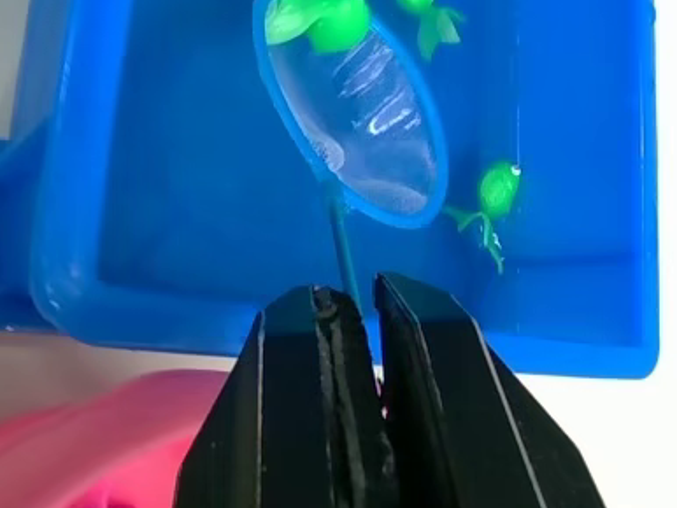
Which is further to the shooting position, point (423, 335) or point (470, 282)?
point (470, 282)

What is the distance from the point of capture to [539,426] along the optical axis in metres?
0.066

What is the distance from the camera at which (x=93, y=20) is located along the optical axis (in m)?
0.119

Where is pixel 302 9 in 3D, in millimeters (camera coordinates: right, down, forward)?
(-10, -67, 186)

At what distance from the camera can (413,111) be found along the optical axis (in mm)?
206

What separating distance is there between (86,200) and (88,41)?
0.092 ft

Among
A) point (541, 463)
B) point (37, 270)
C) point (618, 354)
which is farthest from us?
point (618, 354)

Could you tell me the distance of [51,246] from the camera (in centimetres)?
11.5

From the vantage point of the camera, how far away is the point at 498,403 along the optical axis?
0.067 meters

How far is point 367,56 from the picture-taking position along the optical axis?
19.8cm

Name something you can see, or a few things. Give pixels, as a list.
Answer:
- net (353, 114)

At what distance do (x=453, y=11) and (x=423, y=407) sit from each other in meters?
0.229

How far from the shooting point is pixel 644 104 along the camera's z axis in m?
0.241

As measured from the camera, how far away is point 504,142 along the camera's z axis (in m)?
0.272

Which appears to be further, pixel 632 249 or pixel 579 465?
pixel 632 249

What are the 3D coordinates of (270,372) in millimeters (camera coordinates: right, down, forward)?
(-7, 12, 69)

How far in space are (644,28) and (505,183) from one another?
7.1cm
